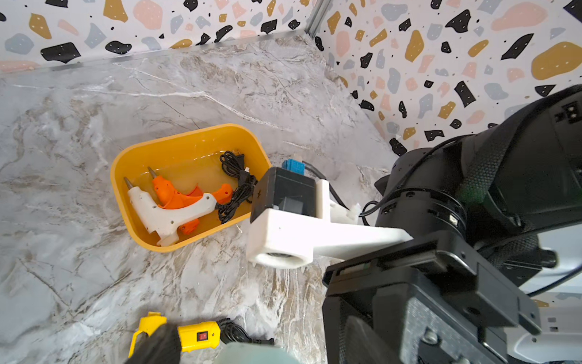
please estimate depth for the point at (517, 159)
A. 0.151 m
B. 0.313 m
A. 0.151 m
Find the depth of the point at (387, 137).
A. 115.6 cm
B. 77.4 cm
B. 77.4 cm
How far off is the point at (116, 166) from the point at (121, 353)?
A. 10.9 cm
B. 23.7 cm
B. 23.7 cm
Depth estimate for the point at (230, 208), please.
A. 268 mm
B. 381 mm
B. 381 mm
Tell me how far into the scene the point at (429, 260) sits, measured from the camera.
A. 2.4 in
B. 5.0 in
B. 5.0 in
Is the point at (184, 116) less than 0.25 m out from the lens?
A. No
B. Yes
A. No
